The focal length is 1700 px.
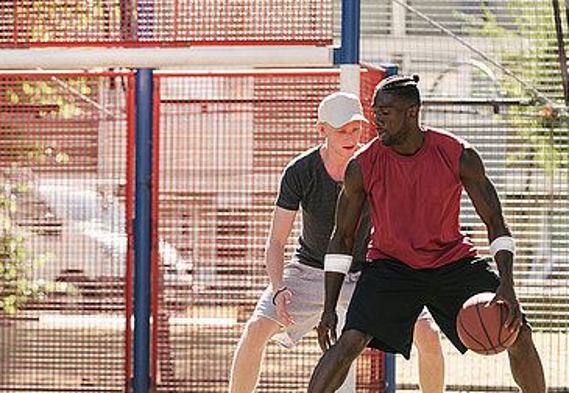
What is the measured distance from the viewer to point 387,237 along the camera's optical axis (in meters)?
7.78

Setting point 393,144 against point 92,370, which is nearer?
point 393,144

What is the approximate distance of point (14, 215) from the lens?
1102cm

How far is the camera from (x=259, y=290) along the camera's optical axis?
10.9 metres

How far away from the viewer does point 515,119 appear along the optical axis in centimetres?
1218

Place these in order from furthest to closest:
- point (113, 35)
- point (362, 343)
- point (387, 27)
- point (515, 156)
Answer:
point (387, 27) → point (515, 156) → point (113, 35) → point (362, 343)

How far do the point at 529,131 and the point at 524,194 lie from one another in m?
0.72

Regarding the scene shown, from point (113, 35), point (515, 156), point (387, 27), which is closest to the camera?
point (113, 35)

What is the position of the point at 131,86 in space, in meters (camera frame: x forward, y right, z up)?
(10.98, -0.99, 0.71)

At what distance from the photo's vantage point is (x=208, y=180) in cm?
1104

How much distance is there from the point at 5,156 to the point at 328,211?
3.37m

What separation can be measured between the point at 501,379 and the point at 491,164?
1848 mm

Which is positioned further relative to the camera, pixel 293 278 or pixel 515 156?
pixel 515 156

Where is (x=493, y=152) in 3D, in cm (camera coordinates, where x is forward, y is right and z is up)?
(1252, 153, 33)

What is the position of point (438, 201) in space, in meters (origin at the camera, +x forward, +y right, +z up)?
(7.69, 0.69, -0.02)

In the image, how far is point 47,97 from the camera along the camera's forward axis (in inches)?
447

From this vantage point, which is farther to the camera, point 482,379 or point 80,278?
point 482,379

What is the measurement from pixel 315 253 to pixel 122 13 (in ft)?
9.75

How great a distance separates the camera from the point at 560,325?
40.9 feet

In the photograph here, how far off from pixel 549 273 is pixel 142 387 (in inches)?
131

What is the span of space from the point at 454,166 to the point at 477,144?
4848 mm

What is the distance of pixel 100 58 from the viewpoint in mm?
10375

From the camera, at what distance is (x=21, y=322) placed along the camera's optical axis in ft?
36.1
